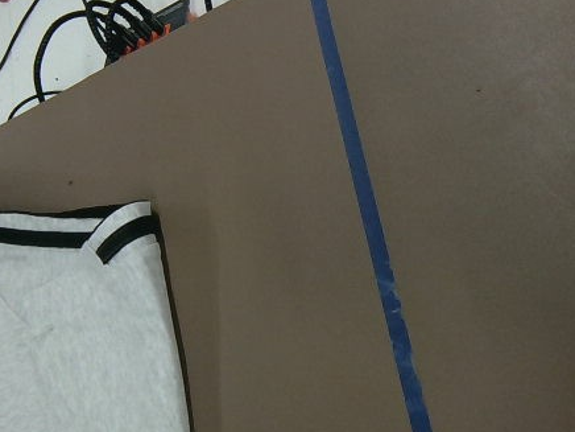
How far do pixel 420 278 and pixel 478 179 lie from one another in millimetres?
60

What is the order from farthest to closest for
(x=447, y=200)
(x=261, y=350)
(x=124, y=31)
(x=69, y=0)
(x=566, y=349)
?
(x=69, y=0) > (x=124, y=31) > (x=261, y=350) > (x=447, y=200) > (x=566, y=349)

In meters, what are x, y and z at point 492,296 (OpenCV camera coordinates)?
(0.101, 0.040, 0.295)

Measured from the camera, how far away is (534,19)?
319mm

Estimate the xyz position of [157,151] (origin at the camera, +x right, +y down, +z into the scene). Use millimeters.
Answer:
(-88, -44, 423)

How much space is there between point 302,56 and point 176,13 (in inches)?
8.87

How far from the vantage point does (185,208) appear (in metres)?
0.40

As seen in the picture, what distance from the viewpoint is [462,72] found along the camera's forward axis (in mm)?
331

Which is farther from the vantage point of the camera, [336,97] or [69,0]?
[69,0]

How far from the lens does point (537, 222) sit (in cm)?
29.3

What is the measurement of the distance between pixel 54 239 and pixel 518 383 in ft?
1.06

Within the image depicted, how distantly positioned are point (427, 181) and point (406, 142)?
0.03 meters

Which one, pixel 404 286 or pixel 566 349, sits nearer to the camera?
pixel 566 349

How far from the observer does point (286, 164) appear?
0.37 meters

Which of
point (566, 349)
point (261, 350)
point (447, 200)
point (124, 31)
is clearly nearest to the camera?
point (566, 349)

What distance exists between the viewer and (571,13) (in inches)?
12.20

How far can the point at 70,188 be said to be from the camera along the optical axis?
0.46m

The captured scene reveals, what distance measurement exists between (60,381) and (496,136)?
1.022 ft

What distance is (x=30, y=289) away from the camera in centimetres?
44.4

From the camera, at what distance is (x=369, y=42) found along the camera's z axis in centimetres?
36.4

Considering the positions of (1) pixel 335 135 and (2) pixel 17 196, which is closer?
(1) pixel 335 135

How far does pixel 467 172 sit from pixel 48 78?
50.8 centimetres

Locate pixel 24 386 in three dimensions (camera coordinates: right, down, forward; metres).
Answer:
(-0.178, 0.116, 0.425)
